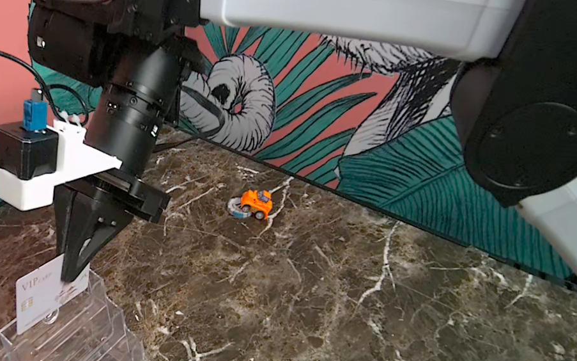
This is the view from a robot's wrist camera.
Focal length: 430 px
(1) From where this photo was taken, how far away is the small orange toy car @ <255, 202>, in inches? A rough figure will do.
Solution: about 26 in
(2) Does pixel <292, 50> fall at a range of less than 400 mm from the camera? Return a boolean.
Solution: false
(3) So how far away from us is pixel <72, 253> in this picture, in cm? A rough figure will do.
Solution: about 32 cm
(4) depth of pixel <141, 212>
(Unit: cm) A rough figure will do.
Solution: about 34 cm
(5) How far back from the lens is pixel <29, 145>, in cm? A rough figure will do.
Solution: about 23 cm
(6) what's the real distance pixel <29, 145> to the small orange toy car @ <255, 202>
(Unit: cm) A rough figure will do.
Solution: about 43 cm
